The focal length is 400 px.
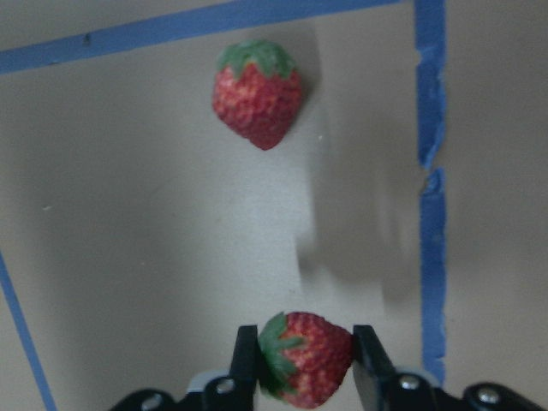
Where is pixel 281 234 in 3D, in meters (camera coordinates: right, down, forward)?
(0.003, 0.011, 0.168)

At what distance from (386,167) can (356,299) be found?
0.06 m

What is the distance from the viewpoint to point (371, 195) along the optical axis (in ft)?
0.50

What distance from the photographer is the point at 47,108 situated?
0.597 ft

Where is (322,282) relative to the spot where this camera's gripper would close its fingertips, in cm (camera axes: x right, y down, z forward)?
(0.8, -2.6, 0.9)

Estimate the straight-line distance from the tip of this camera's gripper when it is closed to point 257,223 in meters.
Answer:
0.06

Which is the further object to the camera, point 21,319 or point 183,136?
point 21,319

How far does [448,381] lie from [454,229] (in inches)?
2.73

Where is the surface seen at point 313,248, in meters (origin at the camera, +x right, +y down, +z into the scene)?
(0.016, 0.017, 0.166)

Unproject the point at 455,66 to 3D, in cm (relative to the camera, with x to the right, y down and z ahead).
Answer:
(6.0, -4.7, 13.1)

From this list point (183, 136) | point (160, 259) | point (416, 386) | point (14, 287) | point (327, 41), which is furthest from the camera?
point (14, 287)

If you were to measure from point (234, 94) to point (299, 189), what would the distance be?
0.05 m

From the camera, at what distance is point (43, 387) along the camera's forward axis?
0.25 metres

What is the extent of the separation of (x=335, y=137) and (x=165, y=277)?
0.349ft

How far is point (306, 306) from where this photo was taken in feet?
0.58

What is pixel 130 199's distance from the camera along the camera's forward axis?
185 mm

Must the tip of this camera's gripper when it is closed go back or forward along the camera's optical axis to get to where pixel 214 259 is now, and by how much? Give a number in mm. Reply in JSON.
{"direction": "forward", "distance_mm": 22}

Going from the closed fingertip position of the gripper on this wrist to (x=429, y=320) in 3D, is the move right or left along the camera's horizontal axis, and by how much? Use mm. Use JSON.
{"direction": "right", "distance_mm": 51}

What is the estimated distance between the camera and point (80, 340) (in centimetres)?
22.6

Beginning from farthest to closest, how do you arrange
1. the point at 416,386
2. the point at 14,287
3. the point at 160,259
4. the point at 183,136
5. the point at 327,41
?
the point at 14,287, the point at 160,259, the point at 183,136, the point at 327,41, the point at 416,386

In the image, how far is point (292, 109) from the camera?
0.439 feet

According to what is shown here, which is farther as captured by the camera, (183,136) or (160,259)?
(160,259)

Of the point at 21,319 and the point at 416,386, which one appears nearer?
the point at 416,386

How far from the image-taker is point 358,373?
0.15 m

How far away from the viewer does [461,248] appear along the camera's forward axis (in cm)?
15.0

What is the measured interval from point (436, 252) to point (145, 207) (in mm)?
127

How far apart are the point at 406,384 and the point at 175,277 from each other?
4.65 inches
